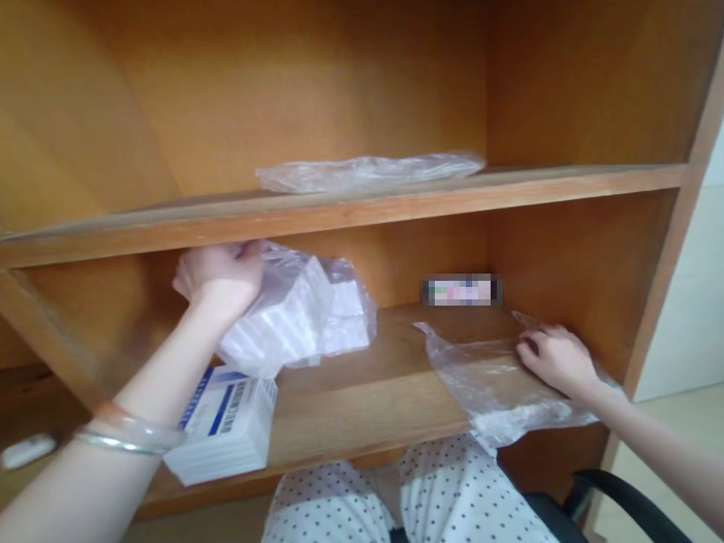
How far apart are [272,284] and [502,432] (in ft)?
1.080

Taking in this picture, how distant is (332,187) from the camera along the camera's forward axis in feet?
1.134

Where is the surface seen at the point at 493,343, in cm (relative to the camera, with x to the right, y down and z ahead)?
(20.9, 15.1, 51.8)

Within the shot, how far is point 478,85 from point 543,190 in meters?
0.410

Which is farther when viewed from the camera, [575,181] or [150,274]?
[150,274]

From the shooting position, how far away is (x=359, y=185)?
341 millimetres

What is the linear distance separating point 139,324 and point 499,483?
53.3 cm

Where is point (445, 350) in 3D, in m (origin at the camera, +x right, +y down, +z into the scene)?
(0.127, 0.159, 0.505)

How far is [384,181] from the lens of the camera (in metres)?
0.317

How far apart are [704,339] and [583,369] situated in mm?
809

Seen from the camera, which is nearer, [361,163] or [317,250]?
[361,163]

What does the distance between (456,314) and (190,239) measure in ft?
1.647

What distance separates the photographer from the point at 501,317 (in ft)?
1.946

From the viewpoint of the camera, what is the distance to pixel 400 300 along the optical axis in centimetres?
68.1

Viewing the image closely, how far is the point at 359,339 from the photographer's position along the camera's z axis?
55.5 centimetres

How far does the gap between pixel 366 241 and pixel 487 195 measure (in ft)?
1.317

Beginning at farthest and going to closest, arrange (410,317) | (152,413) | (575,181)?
(410,317) → (575,181) → (152,413)

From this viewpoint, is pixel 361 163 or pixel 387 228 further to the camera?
pixel 387 228

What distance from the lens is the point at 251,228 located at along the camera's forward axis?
0.237 meters

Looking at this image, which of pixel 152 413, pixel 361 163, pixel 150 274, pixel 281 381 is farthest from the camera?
pixel 281 381

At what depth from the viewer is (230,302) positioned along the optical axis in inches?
10.40

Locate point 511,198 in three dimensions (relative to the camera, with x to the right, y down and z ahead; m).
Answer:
(0.115, -0.074, 0.251)

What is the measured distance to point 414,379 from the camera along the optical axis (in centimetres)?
46.5
